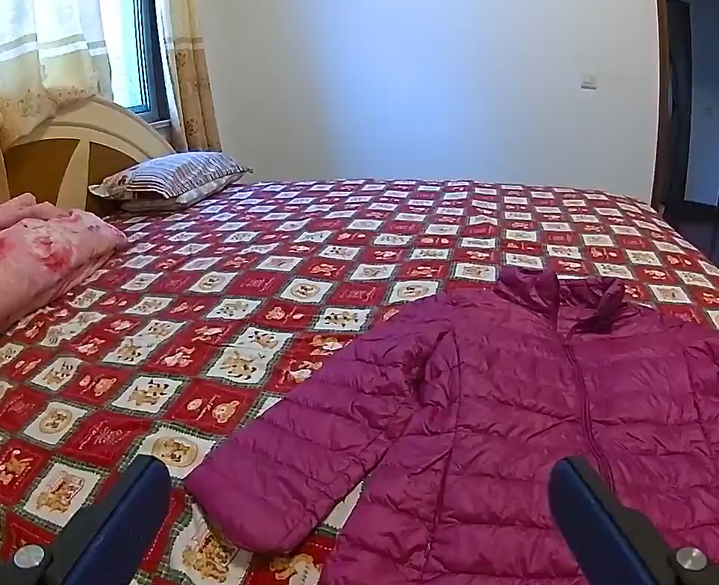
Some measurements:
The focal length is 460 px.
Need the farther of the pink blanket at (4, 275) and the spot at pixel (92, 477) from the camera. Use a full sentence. Of the pink blanket at (4, 275) and the spot at pixel (92, 477), the more distant from the viewpoint is the pink blanket at (4, 275).
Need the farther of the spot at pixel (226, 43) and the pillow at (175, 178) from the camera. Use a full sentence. Of the spot at pixel (226, 43) and the pillow at (175, 178), the more distant from the viewpoint is the spot at pixel (226, 43).
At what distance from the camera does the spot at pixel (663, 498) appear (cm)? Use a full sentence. The spot at pixel (663, 498) is at a depth of 31.5 cm.
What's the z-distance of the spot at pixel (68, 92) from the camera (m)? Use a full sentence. The range from the camera to the spot at pixel (68, 92) is 1.247 m.
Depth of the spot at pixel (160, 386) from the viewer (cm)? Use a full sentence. The spot at pixel (160, 386) sits 54.6 cm from the camera.
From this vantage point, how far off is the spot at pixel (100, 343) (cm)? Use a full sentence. In camera coordinates, the spot at pixel (100, 343) has a depth of 66.9 cm.
